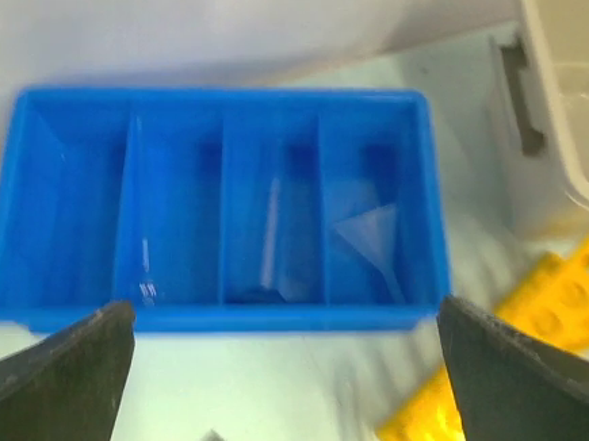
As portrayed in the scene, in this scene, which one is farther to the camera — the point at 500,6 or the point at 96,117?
the point at 500,6

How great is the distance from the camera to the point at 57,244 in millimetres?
476

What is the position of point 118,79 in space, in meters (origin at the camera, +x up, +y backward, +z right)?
(0.130, -0.489, -0.162)

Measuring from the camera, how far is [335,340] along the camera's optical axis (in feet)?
1.516

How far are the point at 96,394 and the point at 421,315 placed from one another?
0.997ft

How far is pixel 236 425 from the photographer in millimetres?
434

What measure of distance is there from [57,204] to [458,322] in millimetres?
438

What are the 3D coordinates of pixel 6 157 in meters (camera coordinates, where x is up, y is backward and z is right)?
(0.051, -0.426, -0.234)

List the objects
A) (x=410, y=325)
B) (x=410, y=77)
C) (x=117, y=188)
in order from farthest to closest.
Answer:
(x=410, y=77)
(x=117, y=188)
(x=410, y=325)

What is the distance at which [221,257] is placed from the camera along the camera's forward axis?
1.391 feet

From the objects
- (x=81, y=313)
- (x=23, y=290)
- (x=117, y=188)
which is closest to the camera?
(x=81, y=313)

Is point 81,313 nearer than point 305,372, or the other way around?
point 81,313

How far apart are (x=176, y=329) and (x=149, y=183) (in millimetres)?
144

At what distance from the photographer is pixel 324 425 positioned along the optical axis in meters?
0.436

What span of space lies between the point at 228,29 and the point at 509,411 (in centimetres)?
44.4

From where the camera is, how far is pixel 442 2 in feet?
1.801

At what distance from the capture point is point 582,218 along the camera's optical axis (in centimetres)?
41.5

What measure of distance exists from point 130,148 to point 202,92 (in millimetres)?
79

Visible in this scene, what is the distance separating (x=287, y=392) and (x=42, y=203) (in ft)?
0.881

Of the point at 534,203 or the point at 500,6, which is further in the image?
the point at 500,6

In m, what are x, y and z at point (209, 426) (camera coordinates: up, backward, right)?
(-0.171, -0.433, -0.071)

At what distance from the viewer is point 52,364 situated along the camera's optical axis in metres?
0.098

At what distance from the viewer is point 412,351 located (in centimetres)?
46.1
